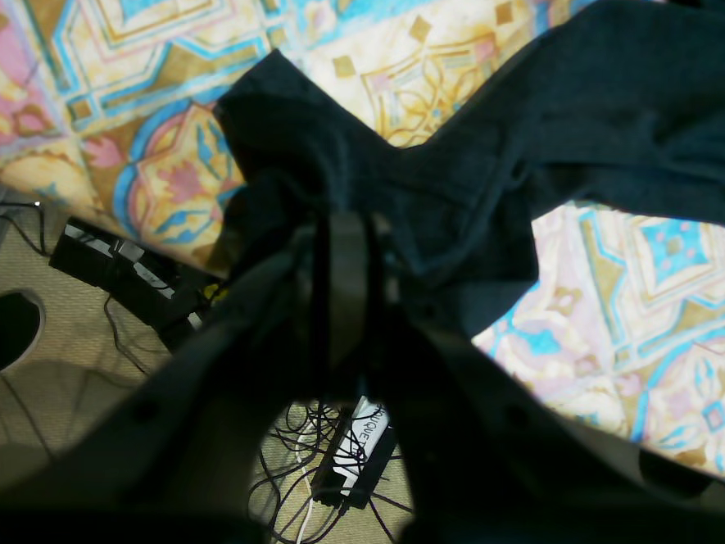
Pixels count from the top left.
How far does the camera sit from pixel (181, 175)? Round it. 16 centimeters.
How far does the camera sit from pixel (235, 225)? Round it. 16 centimeters.
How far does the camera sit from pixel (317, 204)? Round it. 15 centimeters.
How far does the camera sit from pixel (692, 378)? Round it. 22 centimeters.
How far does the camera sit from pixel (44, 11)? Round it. 15 centimeters.
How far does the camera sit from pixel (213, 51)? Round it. 16 centimeters.
